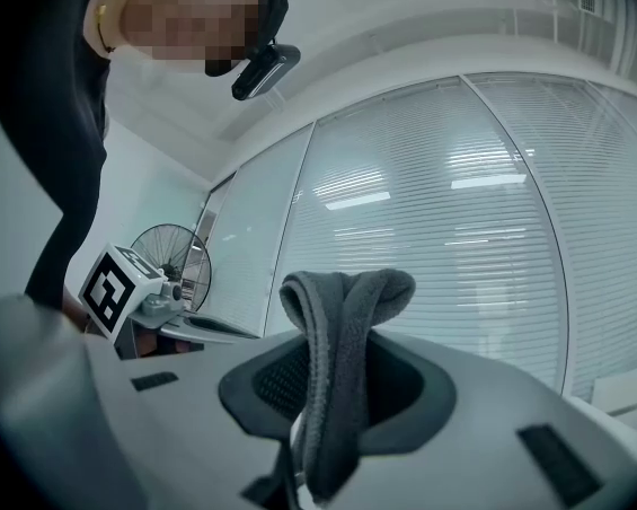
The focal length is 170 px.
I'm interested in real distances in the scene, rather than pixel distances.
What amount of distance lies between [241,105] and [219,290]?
2413 millimetres

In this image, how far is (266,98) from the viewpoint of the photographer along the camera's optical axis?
5.416 ft

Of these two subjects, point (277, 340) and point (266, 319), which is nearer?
point (277, 340)

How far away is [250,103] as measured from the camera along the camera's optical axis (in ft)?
5.790

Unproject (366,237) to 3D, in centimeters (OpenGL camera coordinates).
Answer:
(17.0, 6.1, -57.8)

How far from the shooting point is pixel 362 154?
71.0cm

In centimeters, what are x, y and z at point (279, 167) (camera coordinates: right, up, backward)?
(-28.7, 60.7, -110.7)

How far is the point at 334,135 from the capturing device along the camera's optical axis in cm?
88.1

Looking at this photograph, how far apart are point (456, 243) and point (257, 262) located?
2.883 feet

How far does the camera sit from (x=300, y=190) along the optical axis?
34.45 inches

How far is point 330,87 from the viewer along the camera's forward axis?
3.839ft

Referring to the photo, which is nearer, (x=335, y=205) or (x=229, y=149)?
(x=335, y=205)

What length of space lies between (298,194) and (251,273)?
0.488m

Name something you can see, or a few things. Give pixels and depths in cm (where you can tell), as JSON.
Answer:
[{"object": "cloth", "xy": [338, 367], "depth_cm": 7.1}, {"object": "fan", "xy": [170, 271]}]

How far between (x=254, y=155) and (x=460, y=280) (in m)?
1.842

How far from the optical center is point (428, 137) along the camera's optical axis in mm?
529

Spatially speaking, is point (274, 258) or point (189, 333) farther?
point (274, 258)

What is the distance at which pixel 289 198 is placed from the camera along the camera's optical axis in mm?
905
